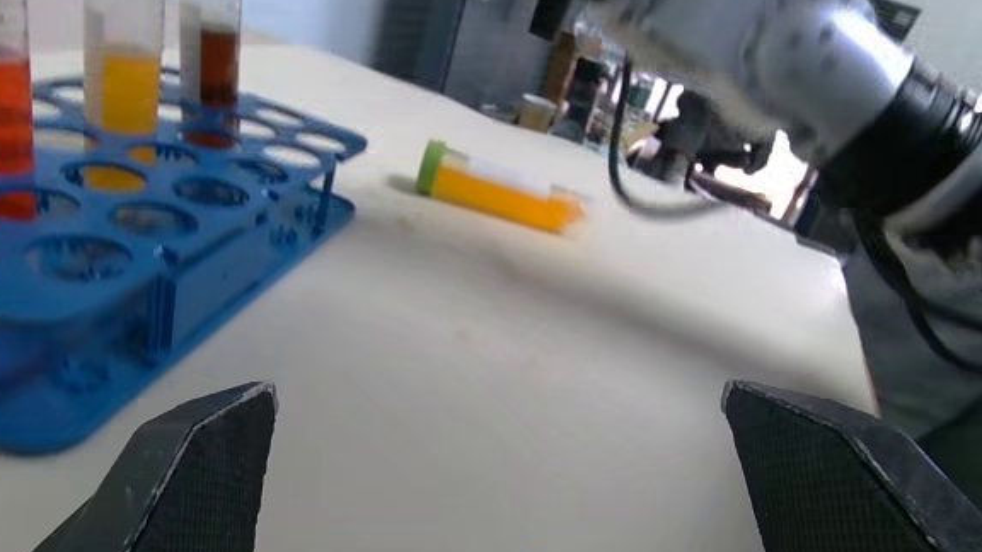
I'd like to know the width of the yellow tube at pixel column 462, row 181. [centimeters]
2.9 cm
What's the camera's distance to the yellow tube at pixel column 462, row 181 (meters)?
0.436 m
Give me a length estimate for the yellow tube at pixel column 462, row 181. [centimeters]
10.5 cm
